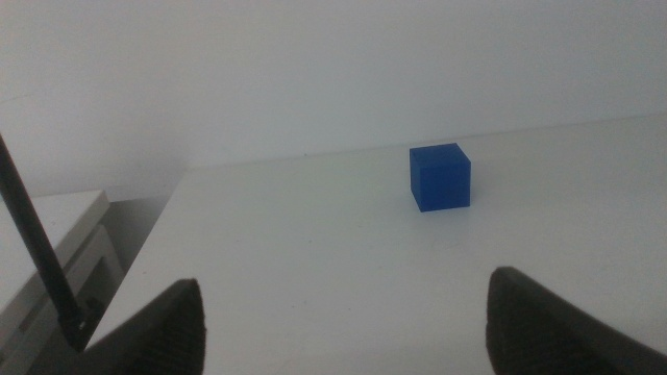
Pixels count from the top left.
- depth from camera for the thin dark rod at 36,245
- About 44.9 centimeters.
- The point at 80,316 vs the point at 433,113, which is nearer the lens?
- The closer one is the point at 80,316.
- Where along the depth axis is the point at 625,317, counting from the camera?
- 33.0 centimeters from the camera.
